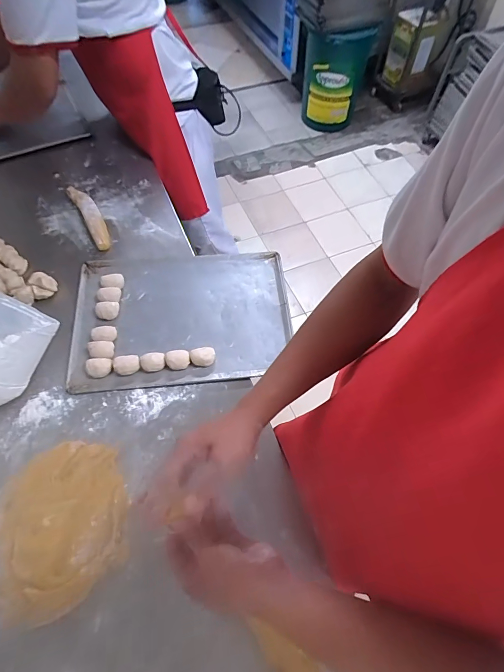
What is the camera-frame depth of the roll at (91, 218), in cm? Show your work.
Opposite edges: (70, 186), (106, 251)
Physical size across the view ≈ 18.7 cm
Size in pixels = √((106 - 70)² + (251 - 186)²) = 74 px
Focal length ≈ 350 px
Depth = focal length · physical size / size in pixels = 350 · 18.7 / 74 = 88.4 cm
